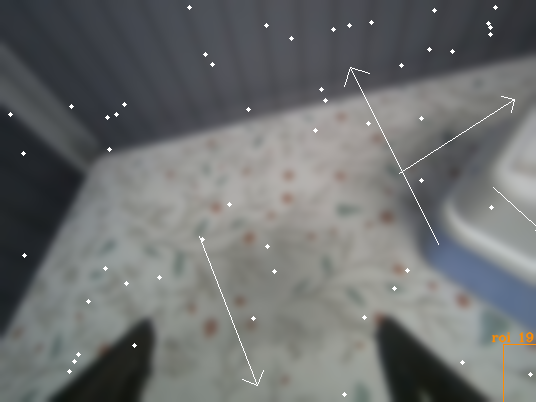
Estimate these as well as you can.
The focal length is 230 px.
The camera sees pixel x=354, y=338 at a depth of 0.215 meters.
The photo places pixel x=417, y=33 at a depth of 0.385 meters.
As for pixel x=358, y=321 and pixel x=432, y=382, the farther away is pixel x=358, y=321.
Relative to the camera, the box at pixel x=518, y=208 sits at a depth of 0.138 meters.
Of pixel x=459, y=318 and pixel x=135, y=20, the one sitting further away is pixel x=135, y=20.
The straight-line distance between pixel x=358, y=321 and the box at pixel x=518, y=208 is 0.149 meters.
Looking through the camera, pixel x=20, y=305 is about 0.342 meters away.
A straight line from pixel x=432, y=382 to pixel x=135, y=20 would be 0.490 meters long.
